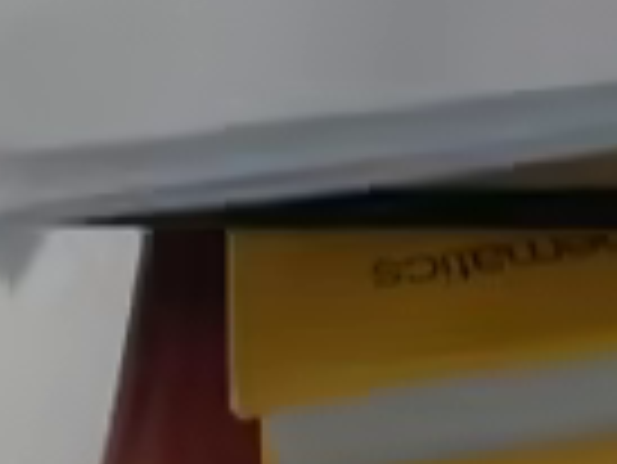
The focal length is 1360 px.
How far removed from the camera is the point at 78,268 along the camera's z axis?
0.288 metres

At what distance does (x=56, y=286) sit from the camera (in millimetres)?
284

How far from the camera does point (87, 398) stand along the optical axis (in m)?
0.256

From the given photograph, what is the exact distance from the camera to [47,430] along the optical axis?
251 mm

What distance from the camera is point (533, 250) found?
0.162 metres
